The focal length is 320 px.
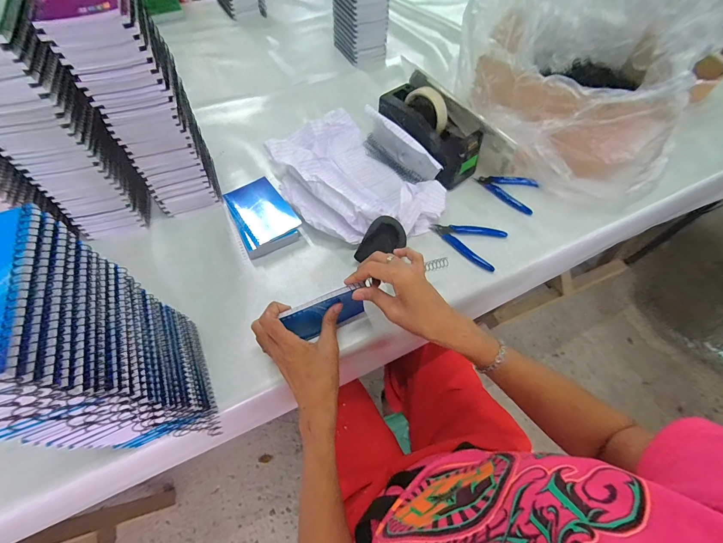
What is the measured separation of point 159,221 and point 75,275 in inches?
12.72

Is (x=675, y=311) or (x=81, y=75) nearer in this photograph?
(x=81, y=75)

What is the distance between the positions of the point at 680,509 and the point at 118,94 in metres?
0.63

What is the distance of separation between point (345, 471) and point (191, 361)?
11.68 inches

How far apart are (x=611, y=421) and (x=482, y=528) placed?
192mm

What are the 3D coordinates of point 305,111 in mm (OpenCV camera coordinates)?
(-123, -349, 711)

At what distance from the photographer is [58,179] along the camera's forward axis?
1.430 ft

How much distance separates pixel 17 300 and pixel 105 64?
1.026ft

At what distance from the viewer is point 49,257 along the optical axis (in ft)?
0.77

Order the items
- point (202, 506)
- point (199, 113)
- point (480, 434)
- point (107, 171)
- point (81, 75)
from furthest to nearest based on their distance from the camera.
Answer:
point (202, 506) > point (199, 113) > point (480, 434) > point (107, 171) > point (81, 75)

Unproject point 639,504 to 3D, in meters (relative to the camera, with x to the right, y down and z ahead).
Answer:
(0.180, 0.151, 0.210)

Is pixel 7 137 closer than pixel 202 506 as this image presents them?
Yes

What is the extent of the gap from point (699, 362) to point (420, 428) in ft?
4.02

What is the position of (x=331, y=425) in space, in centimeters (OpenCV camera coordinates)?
(-3.3, 17.0, 35.7)

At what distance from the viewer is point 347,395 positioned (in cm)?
59.2

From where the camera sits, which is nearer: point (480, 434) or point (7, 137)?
point (7, 137)

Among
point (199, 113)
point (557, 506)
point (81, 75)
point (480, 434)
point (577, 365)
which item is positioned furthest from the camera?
point (577, 365)

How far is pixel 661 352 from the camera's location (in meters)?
1.18

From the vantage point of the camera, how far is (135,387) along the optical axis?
0.900ft

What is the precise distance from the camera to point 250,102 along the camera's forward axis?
73.6 centimetres

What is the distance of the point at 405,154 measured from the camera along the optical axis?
61.9 centimetres

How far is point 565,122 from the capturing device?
0.48 metres

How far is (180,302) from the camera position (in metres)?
0.47
